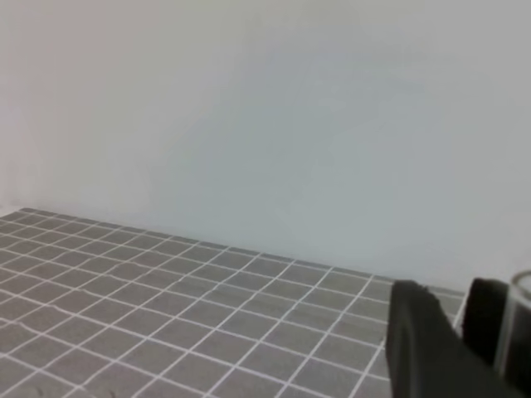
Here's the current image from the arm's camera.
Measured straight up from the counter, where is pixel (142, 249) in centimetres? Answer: Its height is 0.0 cm.
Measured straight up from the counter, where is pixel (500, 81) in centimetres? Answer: Its height is 20.7 cm.
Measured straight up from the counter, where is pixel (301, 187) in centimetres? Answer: Its height is 8.9 cm.
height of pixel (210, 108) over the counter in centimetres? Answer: Its height is 17.5 cm.
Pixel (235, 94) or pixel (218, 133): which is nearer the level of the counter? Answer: It's pixel (218, 133).
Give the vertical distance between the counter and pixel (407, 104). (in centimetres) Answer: It's 18.5 cm up.
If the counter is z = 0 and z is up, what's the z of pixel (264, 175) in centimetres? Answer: Its height is 10.0 cm.
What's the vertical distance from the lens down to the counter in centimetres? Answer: It's 24.8 cm up.
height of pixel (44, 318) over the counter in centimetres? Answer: Its height is 0.0 cm.
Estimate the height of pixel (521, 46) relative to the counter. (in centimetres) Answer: Its height is 23.6 cm.
